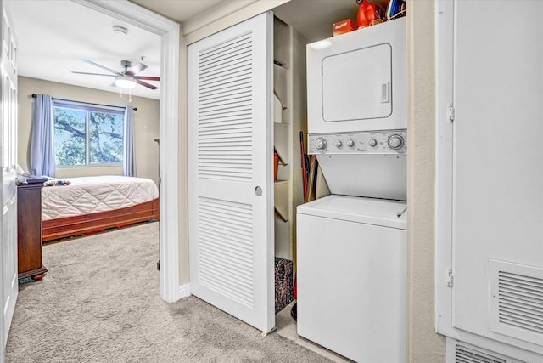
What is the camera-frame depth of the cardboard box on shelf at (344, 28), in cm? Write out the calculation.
Opposite edges: (332, 31), (355, 24)
Physical span parallel to the image plane ≈ 15.0 cm
Span in pixels = √((355 − 332)² + (31 − 24)²) = 24 px
Focal length ≈ 290 px
Distance from the camera = focal length × physical span / span in pixels = 290 × 15.0 / 24 = 181.2 cm
